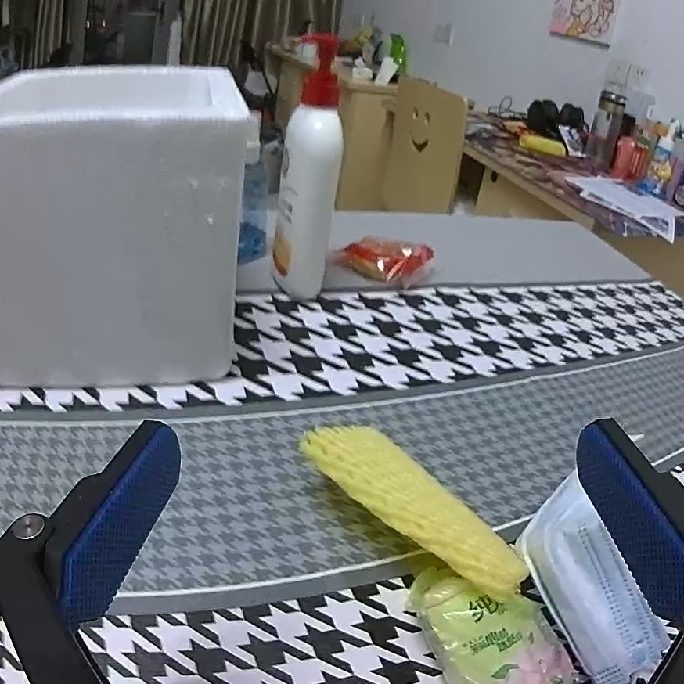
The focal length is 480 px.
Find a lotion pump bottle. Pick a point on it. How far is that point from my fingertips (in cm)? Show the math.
Where the fingertips would meet: pixel (375, 407), depth ≈ 13.1 cm
Lotion pump bottle: pixel (307, 177), depth ≈ 33.5 cm
Ahead = object depth - fingertip depth = 33.5 - 13.1 = 20.4 cm
Right of the fingertips ≈ -4.9 cm
Down from the fingertips ≈ -10.9 cm
Total distance = sqrt(ahead^2 + right^2 + down^2) = sqrt(20.4^2 + (-4.9)^2 + (-10.9)^2) = 23.6 cm
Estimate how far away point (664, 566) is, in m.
0.06
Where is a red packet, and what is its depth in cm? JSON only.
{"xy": [390, 259], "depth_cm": 42.6}
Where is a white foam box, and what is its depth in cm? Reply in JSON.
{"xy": [92, 224], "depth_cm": 20.3}
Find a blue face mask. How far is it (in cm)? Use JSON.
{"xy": [593, 584], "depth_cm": 16.2}
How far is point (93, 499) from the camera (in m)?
0.07
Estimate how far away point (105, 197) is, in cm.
19.9
